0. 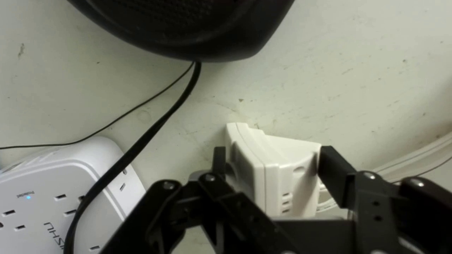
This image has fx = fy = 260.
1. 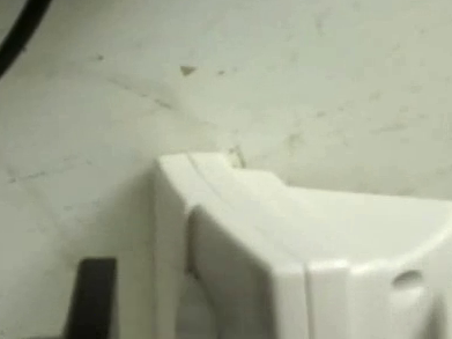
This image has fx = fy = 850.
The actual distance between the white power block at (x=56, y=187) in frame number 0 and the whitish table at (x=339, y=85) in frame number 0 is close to 7.9 inches.
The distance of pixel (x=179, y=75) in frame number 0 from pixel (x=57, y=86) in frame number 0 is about 3.4 inches.
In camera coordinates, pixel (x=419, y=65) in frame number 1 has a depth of 7.8 inches.
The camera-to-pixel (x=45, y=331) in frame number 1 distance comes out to 8.1 inches.
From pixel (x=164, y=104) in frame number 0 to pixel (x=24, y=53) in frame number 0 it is 3.8 inches.
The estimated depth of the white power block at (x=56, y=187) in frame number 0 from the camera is 6.4 inches.
